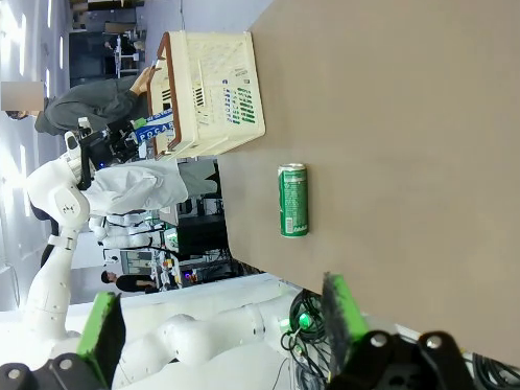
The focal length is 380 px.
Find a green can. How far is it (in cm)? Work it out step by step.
Position in the image: (294, 199)
Edges: (292, 163), (294, 237)
Size in the image = √((294 − 292)² + (237 − 163)²) = 74 px
Actual size ≈ 13.5 cm
Depth = focal length × actual size / size in the image = 380 × 13.5 / 74 = 69.3 cm
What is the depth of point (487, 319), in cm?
32.7
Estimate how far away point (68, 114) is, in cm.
185.9
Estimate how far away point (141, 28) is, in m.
6.108
